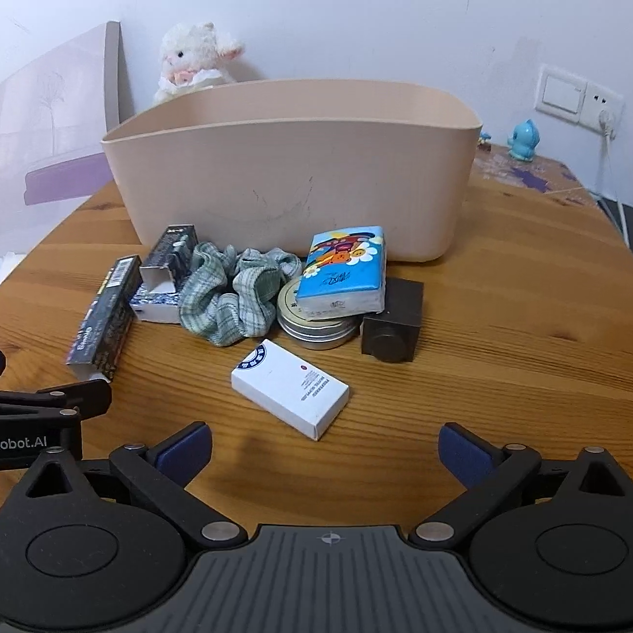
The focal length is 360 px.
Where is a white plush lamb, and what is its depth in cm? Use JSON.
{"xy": [193, 56], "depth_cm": 41.5}
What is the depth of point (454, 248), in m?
0.308
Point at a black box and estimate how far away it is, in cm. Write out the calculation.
Position in the image: (390, 332)
Endpoints: (384, 361), (400, 278)
Apparent size = √((400 − 384)² + (361 − 278)²) = 85 px
Actual size ≈ 5.3 cm
Distance from the camera = focal length × actual size / apparent size = 360 × 5.3 / 85 = 22.4 cm
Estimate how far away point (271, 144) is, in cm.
20.1
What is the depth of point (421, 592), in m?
0.043
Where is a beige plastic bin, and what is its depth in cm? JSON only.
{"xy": [266, 165], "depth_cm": 21.4}
